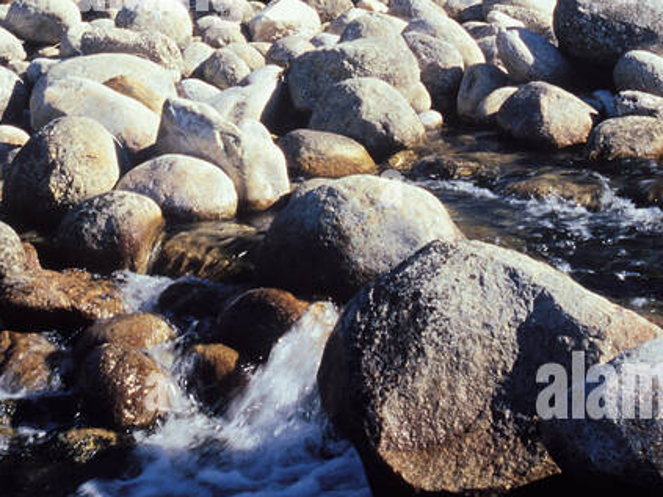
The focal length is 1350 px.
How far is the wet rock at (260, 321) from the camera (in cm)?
519.9
